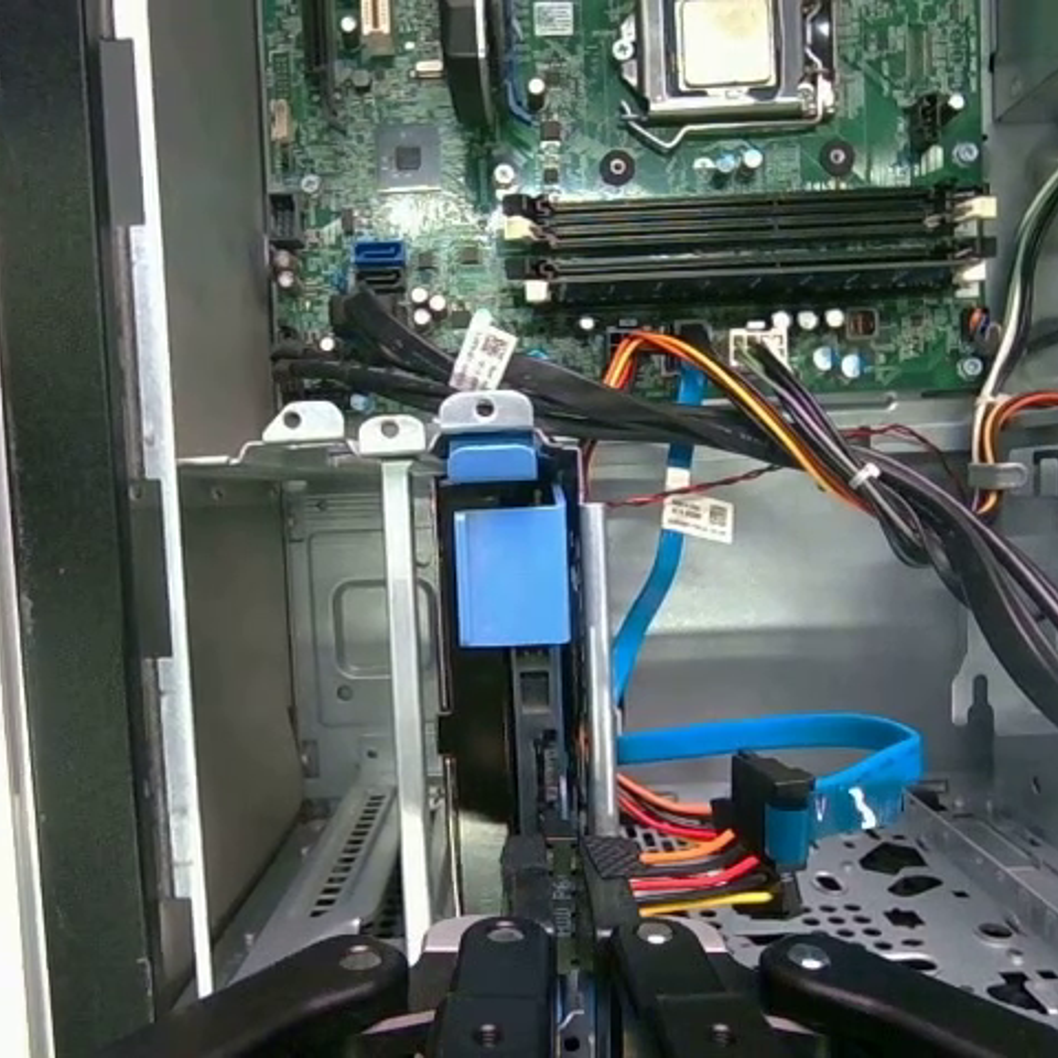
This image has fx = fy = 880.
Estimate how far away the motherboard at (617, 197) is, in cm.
29.3
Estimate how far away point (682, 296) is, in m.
0.293
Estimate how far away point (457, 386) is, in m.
0.239
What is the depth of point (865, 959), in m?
0.102
